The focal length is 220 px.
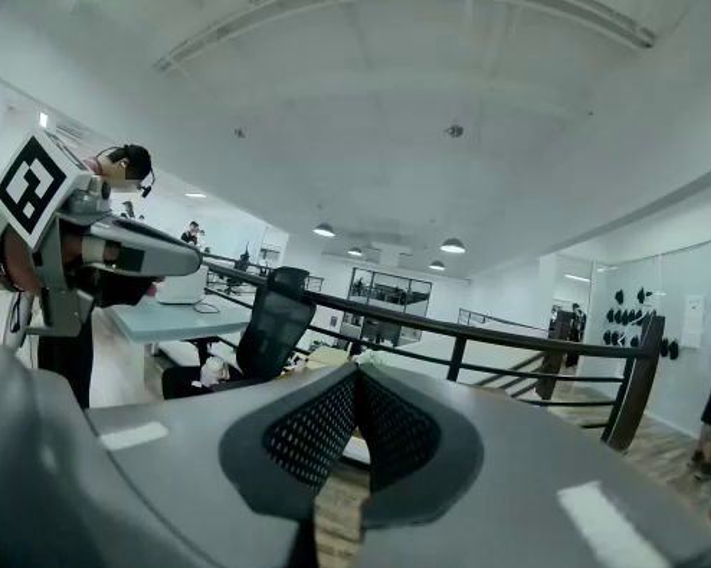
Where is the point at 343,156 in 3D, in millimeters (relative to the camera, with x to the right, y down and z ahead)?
(-223, -2185, 3344)

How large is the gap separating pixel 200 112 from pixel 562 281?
676.6cm

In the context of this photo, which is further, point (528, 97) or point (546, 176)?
point (546, 176)

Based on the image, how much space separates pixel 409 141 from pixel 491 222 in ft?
8.882

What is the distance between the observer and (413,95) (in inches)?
79.31

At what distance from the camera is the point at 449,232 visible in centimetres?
504.6

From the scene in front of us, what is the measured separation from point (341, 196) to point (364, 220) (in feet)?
3.680

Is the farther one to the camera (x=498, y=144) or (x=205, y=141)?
(x=205, y=141)

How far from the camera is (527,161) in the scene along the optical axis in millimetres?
2422

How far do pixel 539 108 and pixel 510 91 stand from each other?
44.2cm

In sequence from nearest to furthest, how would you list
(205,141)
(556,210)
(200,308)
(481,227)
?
(200,308) → (556,210) → (205,141) → (481,227)

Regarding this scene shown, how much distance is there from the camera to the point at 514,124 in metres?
1.939

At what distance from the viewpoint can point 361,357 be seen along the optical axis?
102.6 centimetres

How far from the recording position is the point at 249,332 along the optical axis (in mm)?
1281

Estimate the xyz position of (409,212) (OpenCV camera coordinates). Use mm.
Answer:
(1239, -1639, 4717)

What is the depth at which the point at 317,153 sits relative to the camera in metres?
3.326

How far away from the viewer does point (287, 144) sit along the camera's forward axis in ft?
10.344

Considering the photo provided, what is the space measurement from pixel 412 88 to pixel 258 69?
6.411ft

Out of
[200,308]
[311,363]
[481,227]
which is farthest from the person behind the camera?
[481,227]

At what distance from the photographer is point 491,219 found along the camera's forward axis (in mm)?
4096

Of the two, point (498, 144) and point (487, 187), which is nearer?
point (498, 144)

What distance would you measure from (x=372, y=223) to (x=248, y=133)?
3600 millimetres

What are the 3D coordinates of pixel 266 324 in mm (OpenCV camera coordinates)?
(-513, 240, 1226)
